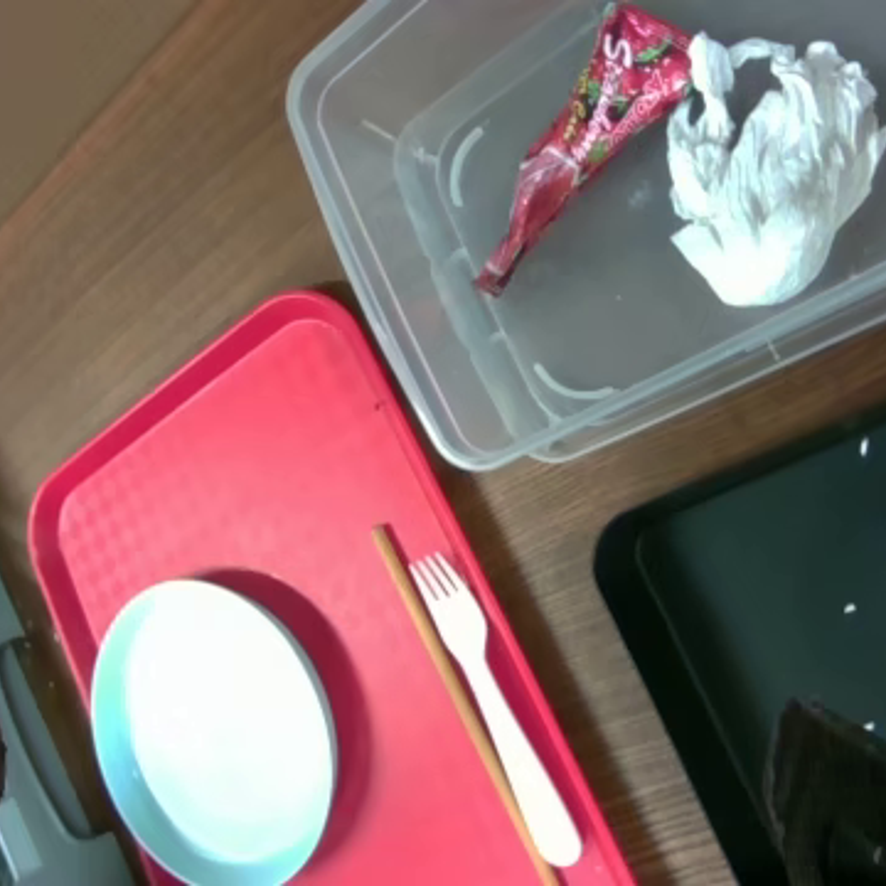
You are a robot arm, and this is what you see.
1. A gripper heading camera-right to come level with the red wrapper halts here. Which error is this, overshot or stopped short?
stopped short
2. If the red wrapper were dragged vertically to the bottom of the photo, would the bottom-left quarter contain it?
no
